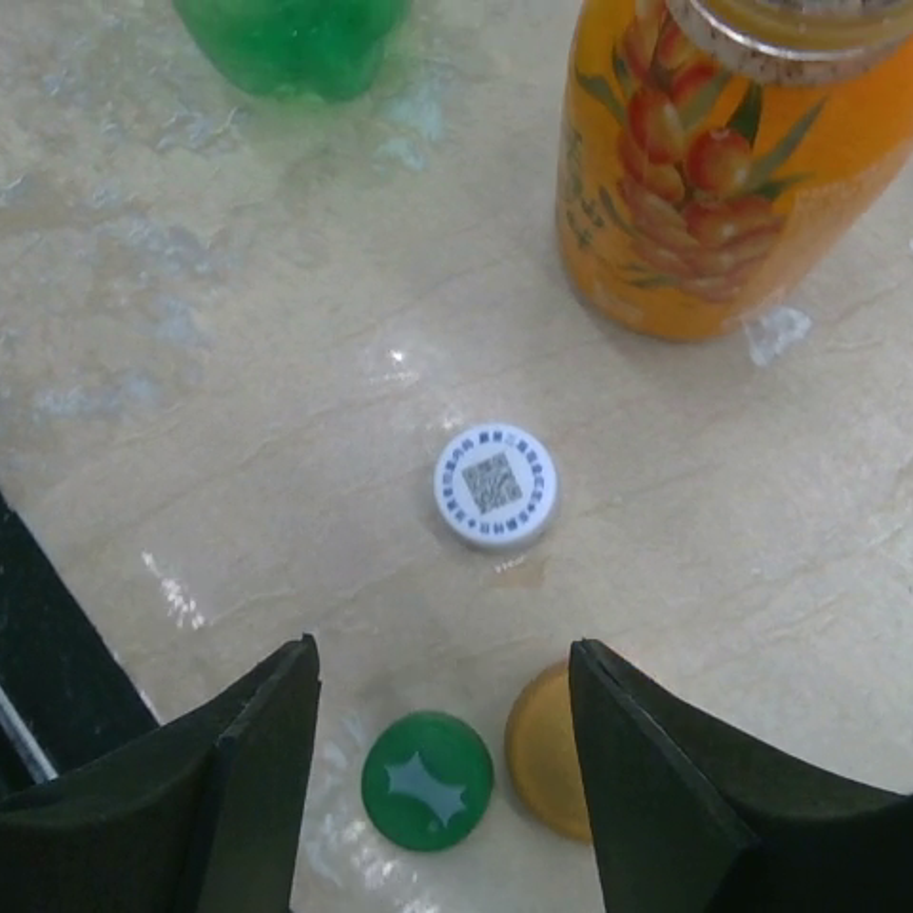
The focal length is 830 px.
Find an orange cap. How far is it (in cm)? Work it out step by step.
Pixel: (541, 746)
Edge pixels: (532, 680), (552, 831)
Size in the image = sqrt((552 - 532)**2 + (831 - 680)**2) = 152 px
Physical size ~ 3.3 cm
Depth = focal length * physical size / size in the image = 830 * 3.3 / 152 = 18.0 cm
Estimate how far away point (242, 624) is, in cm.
20.6
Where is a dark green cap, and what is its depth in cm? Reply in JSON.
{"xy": [427, 780], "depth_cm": 18.4}
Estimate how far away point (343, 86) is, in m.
0.219
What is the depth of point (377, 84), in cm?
22.6
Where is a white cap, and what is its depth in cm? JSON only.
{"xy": [495, 485], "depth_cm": 19.4}
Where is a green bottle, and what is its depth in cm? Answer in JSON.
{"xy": [291, 40], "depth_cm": 20.0}
